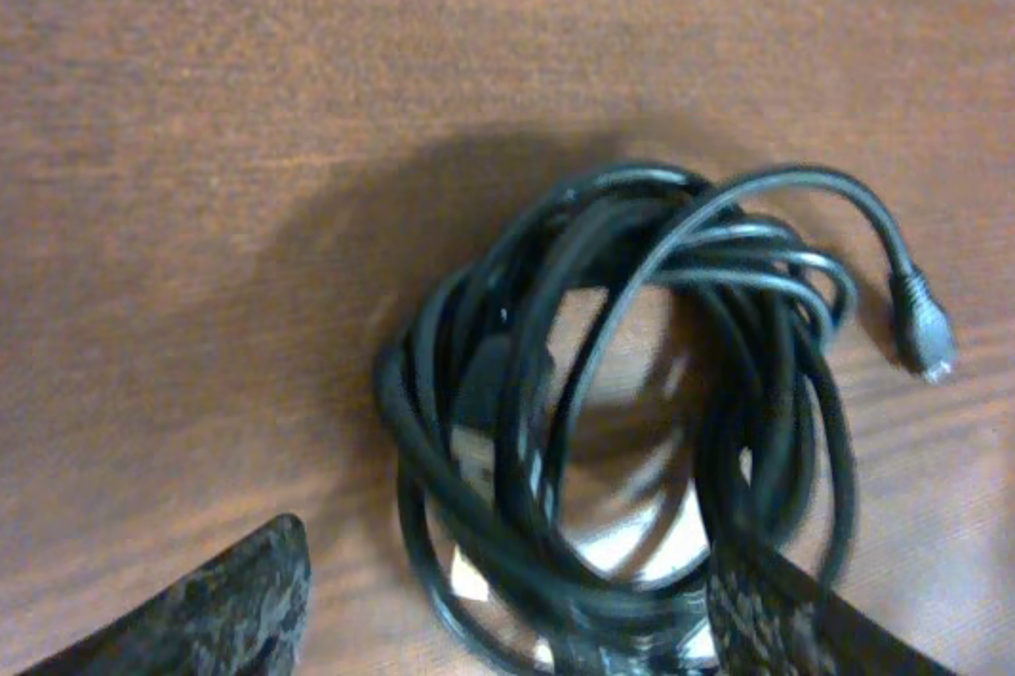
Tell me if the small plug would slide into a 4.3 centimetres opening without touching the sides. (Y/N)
Y
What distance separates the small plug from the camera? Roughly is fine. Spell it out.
twenty centimetres
